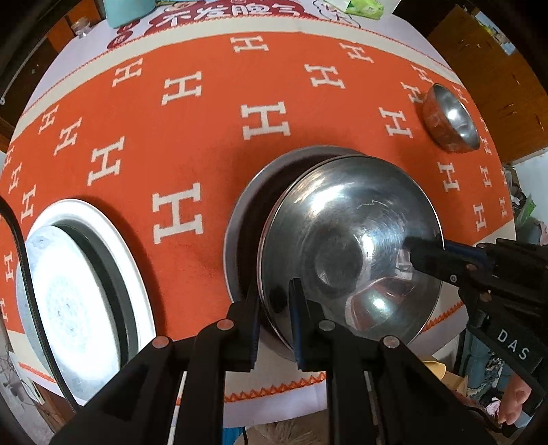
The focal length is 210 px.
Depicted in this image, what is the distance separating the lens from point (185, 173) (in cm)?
17.0

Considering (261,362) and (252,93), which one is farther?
(252,93)

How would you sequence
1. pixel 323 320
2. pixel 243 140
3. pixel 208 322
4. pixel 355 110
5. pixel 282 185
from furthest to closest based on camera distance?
pixel 355 110
pixel 243 140
pixel 208 322
pixel 282 185
pixel 323 320

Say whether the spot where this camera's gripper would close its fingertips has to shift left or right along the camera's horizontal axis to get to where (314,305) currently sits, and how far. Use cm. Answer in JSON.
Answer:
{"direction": "right", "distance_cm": 2.0}

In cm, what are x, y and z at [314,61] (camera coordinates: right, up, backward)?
(5.6, 22.9, -21.0)

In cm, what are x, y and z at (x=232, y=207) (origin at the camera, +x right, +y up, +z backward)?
(-3.4, 2.0, -17.2)

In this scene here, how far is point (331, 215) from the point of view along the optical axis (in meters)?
0.14

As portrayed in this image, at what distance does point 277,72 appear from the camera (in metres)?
0.20

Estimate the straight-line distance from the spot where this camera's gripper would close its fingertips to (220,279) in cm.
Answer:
5.4

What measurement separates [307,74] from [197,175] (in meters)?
0.18

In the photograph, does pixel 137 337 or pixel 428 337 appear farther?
pixel 428 337

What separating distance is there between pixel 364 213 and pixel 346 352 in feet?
0.34

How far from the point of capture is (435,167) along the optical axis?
0.705ft

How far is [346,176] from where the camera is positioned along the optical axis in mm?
122

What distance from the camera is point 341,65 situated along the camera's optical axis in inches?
8.49

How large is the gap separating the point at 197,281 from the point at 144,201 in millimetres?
86

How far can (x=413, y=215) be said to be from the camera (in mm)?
123

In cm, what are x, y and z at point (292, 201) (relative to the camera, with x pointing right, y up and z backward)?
(1.1, 1.6, -11.4)

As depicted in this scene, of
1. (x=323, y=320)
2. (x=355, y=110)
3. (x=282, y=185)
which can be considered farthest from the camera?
(x=355, y=110)

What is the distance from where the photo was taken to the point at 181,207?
0.547 ft

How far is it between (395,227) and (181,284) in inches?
6.81

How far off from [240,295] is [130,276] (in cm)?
9.7

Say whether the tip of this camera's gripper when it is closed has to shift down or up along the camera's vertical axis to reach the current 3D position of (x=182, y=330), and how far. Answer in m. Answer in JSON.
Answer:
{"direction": "down", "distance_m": 0.049}

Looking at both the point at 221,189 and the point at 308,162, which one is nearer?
the point at 308,162

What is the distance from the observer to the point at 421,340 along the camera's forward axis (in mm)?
182

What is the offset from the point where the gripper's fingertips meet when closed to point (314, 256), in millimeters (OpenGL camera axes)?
(29, 18, -10)

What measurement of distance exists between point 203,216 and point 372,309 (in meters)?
0.15
